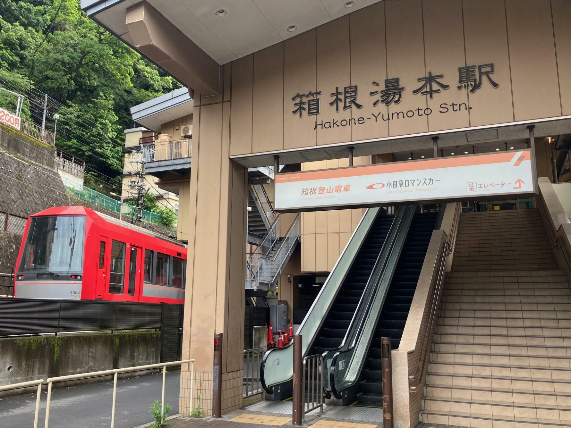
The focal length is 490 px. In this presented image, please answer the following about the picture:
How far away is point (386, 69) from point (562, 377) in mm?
5450

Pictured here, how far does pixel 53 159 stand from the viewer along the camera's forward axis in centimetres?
2598

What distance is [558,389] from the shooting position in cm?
752

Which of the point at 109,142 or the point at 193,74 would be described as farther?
the point at 109,142

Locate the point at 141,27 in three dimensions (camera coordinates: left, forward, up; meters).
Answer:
(1.99, 6.79, 2.58)

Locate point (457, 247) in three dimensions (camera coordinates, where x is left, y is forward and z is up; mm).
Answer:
(-5039, 14568, -966)

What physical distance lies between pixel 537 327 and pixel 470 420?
2.80 metres

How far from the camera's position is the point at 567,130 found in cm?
675

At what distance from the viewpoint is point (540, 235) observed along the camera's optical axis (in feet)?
46.5

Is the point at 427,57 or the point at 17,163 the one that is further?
the point at 17,163

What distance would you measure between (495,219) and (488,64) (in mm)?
10551

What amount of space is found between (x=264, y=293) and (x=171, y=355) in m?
8.35

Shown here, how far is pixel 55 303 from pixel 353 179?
6.98 m

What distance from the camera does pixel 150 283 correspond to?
16.2 meters

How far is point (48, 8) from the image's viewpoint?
3750 cm

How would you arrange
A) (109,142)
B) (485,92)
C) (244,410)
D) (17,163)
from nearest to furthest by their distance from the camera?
(485,92), (244,410), (17,163), (109,142)

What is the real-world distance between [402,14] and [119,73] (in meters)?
34.9

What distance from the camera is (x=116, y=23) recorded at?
7.26m

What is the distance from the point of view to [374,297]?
10246 mm

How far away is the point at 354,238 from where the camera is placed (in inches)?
541

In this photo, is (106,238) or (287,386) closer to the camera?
(287,386)

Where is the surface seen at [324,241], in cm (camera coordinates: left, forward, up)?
(-153, 1945, -108)

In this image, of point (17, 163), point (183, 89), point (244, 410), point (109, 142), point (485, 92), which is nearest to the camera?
point (485, 92)
